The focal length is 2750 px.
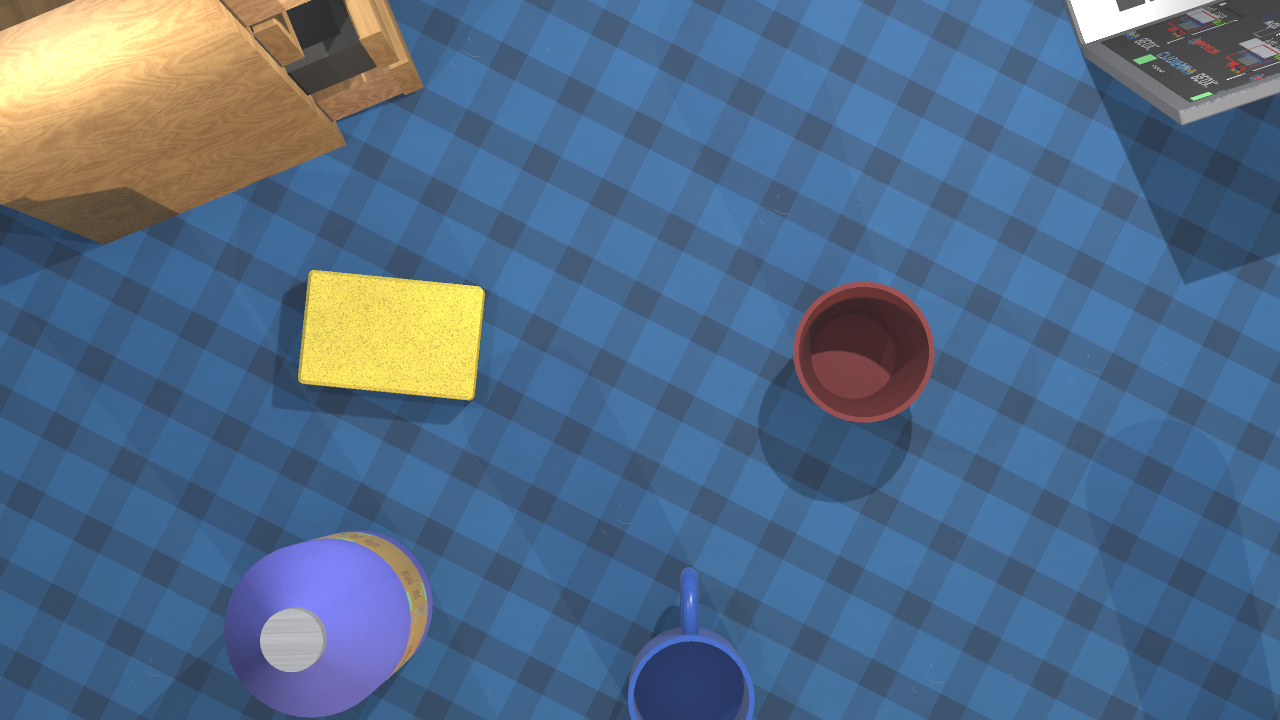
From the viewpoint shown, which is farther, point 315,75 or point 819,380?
point 819,380

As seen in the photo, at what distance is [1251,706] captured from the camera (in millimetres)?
1621

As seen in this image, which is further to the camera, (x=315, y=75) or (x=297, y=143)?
(x=297, y=143)

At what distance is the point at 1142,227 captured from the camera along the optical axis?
1.631 m

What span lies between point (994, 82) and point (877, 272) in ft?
0.435

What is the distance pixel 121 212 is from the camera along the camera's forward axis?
5.051 ft

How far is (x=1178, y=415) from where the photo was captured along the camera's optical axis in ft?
5.337

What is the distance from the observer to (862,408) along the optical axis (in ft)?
5.190

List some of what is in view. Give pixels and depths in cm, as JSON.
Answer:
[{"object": "bottle", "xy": [327, 621], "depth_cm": 133.8}, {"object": "mug", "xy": [689, 671], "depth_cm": 161.8}]

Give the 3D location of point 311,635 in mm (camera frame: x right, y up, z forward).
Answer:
(-156, -131, 1312)

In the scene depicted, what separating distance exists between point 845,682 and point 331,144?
436 millimetres

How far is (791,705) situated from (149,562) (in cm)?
38.8

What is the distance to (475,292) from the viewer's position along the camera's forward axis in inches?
62.95

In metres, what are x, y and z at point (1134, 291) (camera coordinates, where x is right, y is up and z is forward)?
(0.293, 0.041, 1.629)

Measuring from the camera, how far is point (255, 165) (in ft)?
5.150

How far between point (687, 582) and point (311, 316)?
268 mm

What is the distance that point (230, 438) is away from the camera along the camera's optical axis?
162.6 cm
